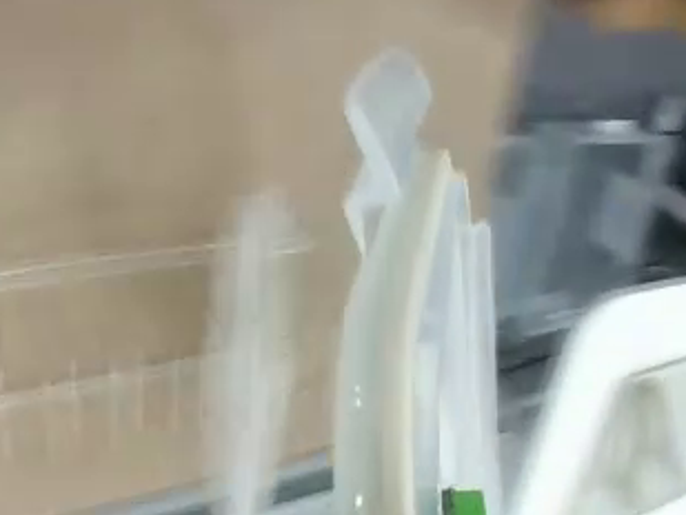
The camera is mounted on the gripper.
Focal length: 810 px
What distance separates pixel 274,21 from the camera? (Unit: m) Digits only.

0.474

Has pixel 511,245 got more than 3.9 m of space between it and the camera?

nope

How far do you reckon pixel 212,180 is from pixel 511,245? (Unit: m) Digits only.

1.437

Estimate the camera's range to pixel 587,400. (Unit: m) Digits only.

0.879

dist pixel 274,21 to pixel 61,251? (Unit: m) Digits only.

0.190

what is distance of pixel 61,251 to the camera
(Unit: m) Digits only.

0.487

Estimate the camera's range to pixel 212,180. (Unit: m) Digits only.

0.509

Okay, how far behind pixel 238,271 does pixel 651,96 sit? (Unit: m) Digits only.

1.317

